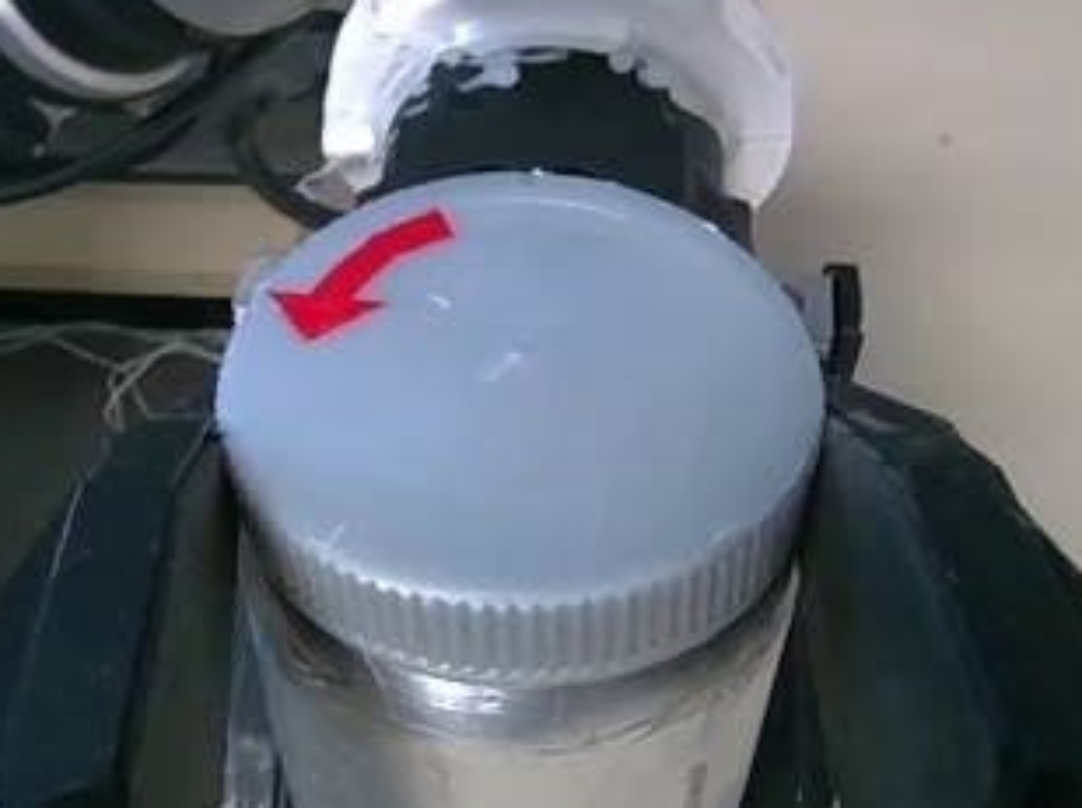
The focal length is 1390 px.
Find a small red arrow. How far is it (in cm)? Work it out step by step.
Pixel: (337, 302)
Endpoints: (290, 320), (452, 228)
Size in the image = √((452 - 290)² + (320 - 228)²) = 186 px
True size ≈ 1.9 cm
Depth = focal length · true size / size in the image = 1390 · 1.9 / 186 = 14.2 cm
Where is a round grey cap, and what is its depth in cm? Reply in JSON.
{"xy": [523, 404], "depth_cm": 12.0}
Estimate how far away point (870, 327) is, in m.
0.434
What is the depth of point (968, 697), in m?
0.086
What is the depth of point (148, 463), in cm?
11.0
